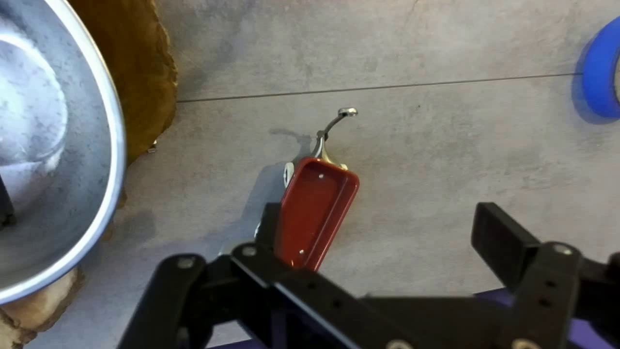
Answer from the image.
(1) Compute the norm of the vector from the trolley at 317,209 to the spot at 587,53. Use a full sentence.
Solution: The trolley at 317,209 and the spot at 587,53 are 28.1 centimetres apart.
(2) How much distance separates the camera from the spot at 142,150? Use a full sentence.
Solution: The spot at 142,150 appears at a camera distance of 22.0 centimetres.
(3) I need the actual distance from the spot at 407,193 to the spot at 142,150, not the on-screen one. Use a full sentence.
Solution: The 3D distance between the spot at 407,193 and the spot at 142,150 comes to 22.1 centimetres.
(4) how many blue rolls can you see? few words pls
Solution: Just one
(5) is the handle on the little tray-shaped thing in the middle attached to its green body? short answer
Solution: No, the body is red
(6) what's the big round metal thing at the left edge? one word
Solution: Bowl
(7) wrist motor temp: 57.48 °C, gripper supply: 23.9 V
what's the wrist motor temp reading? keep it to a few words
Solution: 57.48 °C
